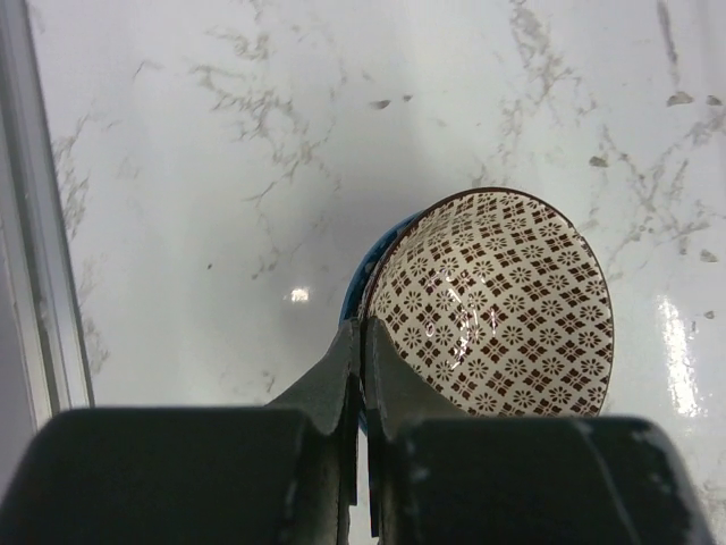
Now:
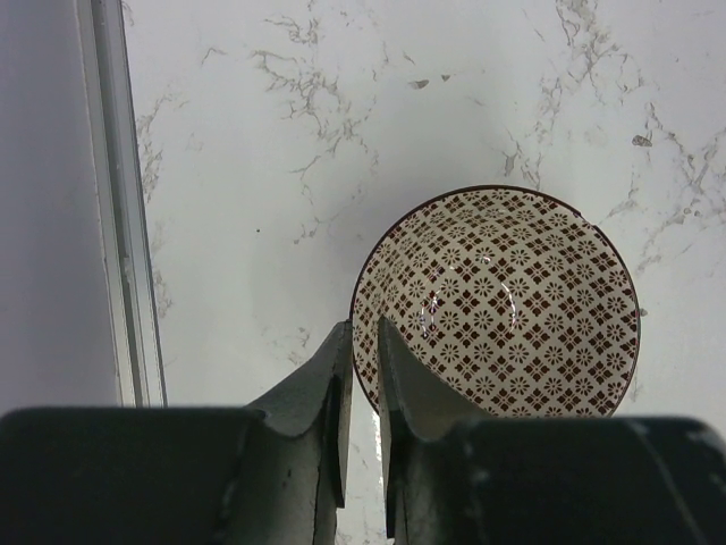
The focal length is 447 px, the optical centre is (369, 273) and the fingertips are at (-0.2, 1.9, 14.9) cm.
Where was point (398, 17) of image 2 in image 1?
[354, 34]
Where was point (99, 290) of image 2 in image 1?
[9, 340]
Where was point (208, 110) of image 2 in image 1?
[143, 132]
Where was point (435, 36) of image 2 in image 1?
[393, 55]
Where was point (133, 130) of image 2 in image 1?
[49, 154]
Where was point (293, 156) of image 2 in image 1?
[246, 182]
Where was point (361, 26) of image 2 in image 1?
[315, 42]
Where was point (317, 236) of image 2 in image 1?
[277, 270]
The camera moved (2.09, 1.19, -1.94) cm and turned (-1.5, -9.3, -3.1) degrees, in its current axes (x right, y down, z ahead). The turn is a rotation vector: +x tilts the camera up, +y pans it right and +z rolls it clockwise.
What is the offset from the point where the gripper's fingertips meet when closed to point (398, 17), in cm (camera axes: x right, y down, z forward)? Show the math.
Same point in image 1: (354, 34)
Lens distortion: small
Corrected for the turn = (354, 34) rotated by (1.5, 9.3, 3.1) degrees = (441, 18)
Parallax in x = 441 − 398 = 43 px
Pixels from centre = 441 − 369 = 72 px
Depth = (focal length × move right − pixels from centre × move ahead) ÷ parallax = (447 × 2.09 − 72 × (-1.94)) ÷ 43 = (934.23 − (-139.68)) ÷ 43 = 1073.91 ÷ 43 = 25.0 cm
Right of the camera = (x − centre x) × depth ÷ focal length = (398 − 369) × 25.0 ÷ 447 = 1.6 cm
Down from the camera = (y − centre y) × depth ÷ focal length = (17 − 273) × 25.0 ÷ 447 = -14.3 cm
From the fingertips = (right, down, depth) − fingertips = (1.6, -14.3, 25.0) − (-0.2, 1.9, 14.9) = (1.8, -16.2, 10.1) cm
Between the fingers? no
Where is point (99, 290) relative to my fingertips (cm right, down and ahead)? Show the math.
Same point in image 1: (9, 340)
Lens distortion: too large to triangulate
Depth ≈ 30.8 cm
Right of the camera ≈ -18.9 cm
Down from the camera ≈ 1.1 cm
From the fingertips = (right, down, depth) − fingertips = (-18.9, 1.1, 30.8) − (-0.2, 1.9, 14.9) = (-18.7, -0.8, 15.9) cm
Between the fingers? no
